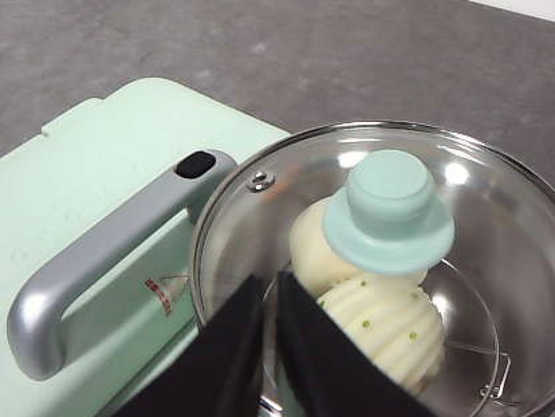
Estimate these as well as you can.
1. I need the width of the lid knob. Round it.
About 4 cm, judging by the image.
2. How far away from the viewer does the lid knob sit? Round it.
It's roughly 21 cm from the lens.
